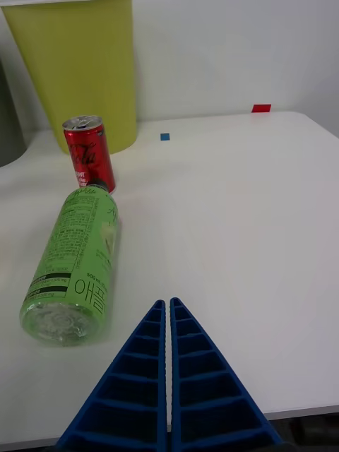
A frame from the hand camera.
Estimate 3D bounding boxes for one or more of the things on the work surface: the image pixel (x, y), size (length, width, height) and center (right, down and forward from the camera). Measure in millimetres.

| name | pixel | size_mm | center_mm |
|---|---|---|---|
| green plastic bottle | [64, 303] | [152, 59, 64] | [-81, 30, 269] |

